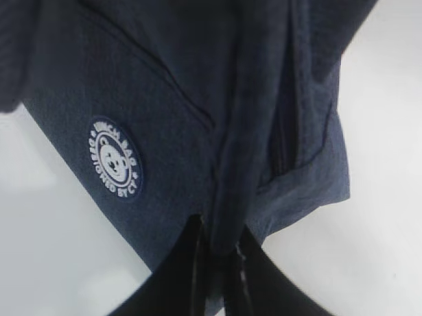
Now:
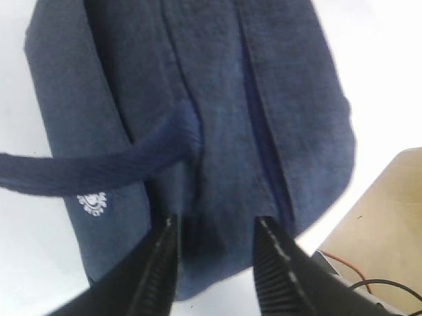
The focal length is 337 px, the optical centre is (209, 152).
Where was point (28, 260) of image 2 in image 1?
out of view
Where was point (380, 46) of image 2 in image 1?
out of view
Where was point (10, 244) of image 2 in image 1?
out of view
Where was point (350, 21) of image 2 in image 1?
out of view
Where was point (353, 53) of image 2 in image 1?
out of view
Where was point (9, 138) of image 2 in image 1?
out of view
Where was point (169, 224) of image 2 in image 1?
on the gripper
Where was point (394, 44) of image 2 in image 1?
out of view
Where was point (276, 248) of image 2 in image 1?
on the gripper
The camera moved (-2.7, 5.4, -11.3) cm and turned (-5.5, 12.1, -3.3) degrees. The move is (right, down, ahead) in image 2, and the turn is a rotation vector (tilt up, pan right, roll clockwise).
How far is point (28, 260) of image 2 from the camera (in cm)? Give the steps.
In image 1: out of view, so can't triangulate
Depth by eye: about 29.5 cm
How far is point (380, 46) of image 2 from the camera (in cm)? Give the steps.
In image 1: out of view, so can't triangulate
Depth by eye: about 43.6 cm
